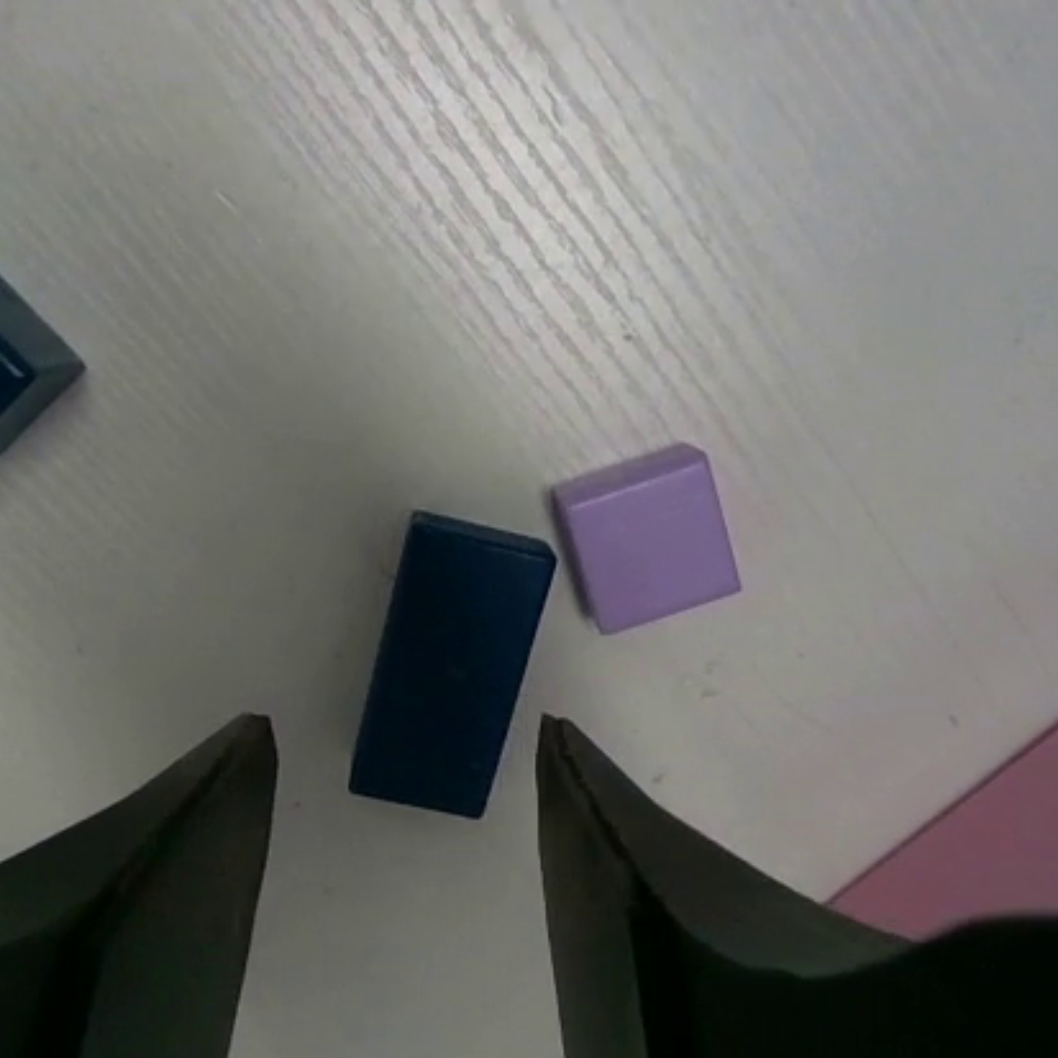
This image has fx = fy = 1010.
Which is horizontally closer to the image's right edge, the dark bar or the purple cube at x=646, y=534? The purple cube.
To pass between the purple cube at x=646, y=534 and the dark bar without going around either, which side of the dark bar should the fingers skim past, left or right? Right.
